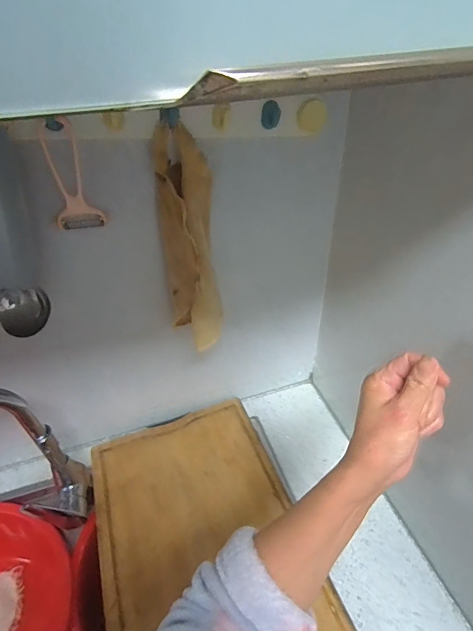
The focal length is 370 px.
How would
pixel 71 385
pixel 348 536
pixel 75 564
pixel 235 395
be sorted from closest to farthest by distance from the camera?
1. pixel 348 536
2. pixel 75 564
3. pixel 71 385
4. pixel 235 395

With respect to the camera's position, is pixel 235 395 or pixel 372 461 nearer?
pixel 372 461

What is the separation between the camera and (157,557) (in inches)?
22.41

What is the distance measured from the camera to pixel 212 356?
76.5 centimetres

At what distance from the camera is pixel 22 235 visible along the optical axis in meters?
0.469

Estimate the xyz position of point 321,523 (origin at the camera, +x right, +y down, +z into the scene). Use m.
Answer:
(0.076, 0.184, 0.325)

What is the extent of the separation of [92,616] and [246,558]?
15.82 inches

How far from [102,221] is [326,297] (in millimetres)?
428

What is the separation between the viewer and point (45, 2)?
1.328 feet

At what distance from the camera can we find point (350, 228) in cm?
60.8

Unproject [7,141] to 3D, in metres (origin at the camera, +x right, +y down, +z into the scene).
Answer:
(-0.251, -0.191, 0.401)

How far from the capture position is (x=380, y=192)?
565mm

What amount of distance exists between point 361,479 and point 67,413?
600mm

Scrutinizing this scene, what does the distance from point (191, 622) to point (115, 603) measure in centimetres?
28.6

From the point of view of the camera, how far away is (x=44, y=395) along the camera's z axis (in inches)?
26.92

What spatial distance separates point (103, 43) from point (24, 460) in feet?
2.436

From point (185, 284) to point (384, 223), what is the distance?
331 millimetres

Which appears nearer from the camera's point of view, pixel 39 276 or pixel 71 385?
pixel 39 276

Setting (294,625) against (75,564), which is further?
(75,564)

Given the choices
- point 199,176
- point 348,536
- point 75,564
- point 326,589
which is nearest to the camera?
point 348,536

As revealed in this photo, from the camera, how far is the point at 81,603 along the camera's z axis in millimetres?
567

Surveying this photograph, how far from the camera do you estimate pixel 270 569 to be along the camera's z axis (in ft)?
1.088

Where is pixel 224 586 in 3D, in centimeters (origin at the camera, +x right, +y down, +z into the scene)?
(-1.1, 24.8, 33.4)
